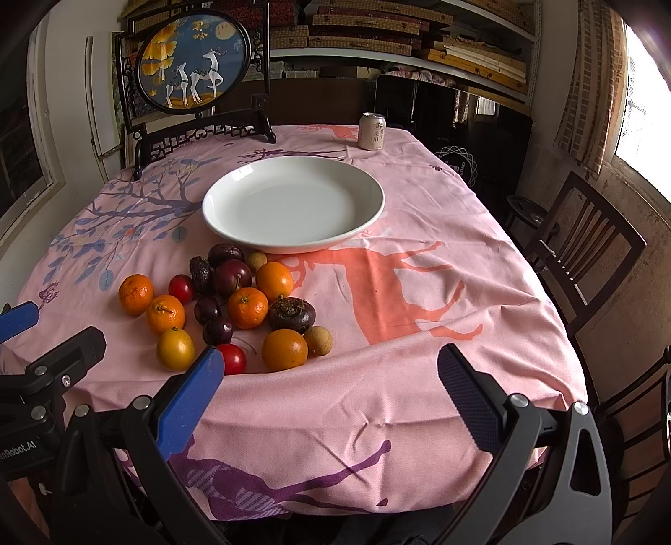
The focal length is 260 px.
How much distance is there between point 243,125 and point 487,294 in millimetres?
692

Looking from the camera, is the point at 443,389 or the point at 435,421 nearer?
the point at 435,421

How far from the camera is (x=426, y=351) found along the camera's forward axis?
20.6cm

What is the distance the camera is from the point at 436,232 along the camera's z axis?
337 mm

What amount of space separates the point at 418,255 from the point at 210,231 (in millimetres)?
274

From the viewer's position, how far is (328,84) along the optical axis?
3.355 ft

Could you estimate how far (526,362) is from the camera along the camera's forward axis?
190mm

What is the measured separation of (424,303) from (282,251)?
15.7 centimetres

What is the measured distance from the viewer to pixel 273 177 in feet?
1.357

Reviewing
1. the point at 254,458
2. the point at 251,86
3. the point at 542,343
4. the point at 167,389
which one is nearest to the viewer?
the point at 167,389

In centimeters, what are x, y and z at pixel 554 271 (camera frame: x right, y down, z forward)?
(70.6, -1.0, 59.4)

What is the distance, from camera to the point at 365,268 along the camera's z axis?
11.24 inches

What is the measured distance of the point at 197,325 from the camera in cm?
21.9

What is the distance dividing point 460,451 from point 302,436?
120mm

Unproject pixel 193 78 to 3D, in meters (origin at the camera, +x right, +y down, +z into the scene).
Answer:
(-0.347, -0.490, 0.434)

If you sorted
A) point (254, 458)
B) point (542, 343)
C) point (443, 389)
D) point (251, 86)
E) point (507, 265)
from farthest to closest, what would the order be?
point (251, 86) → point (507, 265) → point (542, 343) → point (443, 389) → point (254, 458)

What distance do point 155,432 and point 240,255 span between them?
0.726ft

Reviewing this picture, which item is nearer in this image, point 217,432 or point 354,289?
point 217,432

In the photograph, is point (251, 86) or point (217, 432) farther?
point (251, 86)

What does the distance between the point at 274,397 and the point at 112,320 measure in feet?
0.699

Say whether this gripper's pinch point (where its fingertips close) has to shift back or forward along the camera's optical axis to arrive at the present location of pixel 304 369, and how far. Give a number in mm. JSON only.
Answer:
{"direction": "forward", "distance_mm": 49}

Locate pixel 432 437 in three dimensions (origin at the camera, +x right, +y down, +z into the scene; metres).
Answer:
(0.075, 0.121, 0.153)

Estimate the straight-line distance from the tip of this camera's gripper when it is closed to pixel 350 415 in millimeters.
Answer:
76

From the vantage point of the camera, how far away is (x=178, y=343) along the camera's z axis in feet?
0.573

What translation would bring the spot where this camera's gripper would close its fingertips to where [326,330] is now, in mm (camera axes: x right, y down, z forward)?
(-6, 10, 80)

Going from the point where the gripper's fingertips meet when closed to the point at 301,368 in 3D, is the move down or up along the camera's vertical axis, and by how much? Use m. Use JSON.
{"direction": "down", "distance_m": 0.032}

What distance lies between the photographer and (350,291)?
263 mm
